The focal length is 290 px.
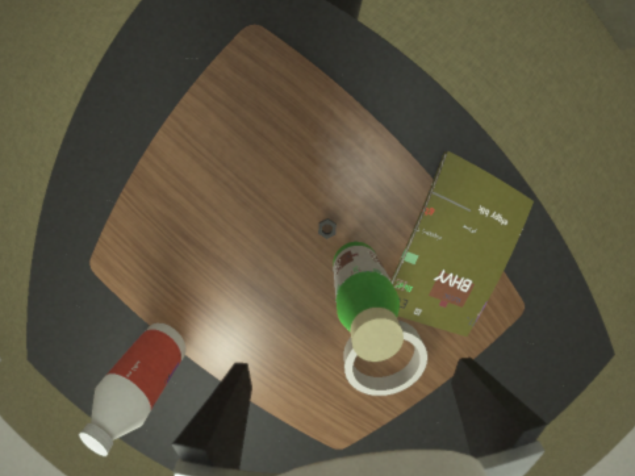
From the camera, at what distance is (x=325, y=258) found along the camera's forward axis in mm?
285

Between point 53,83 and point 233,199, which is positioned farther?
point 53,83

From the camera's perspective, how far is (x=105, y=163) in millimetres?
265

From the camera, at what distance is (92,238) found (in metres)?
0.29

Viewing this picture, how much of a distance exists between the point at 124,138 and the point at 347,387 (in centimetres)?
38.9

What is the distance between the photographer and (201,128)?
255mm

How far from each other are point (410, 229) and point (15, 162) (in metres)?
1.81

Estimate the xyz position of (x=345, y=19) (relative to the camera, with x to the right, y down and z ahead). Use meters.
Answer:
(0.026, -0.211, 0.228)

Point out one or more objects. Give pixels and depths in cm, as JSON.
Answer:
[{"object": "book", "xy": [459, 246], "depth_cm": 26.9}, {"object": "nut", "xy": [326, 234], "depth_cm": 27.1}, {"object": "bottle", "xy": [367, 303], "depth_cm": 17.3}]

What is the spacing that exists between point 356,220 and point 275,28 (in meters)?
0.21

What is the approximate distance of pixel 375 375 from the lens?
32.2cm

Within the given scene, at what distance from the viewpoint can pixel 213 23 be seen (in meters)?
0.23

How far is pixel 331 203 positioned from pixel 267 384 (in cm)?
23.3

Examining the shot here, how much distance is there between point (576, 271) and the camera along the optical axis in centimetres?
28.5

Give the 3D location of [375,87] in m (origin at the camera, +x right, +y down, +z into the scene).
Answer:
(0.053, -0.141, 0.246)

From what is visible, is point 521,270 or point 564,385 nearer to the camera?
point 521,270

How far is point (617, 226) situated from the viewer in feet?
3.04

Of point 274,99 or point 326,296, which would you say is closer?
point 274,99
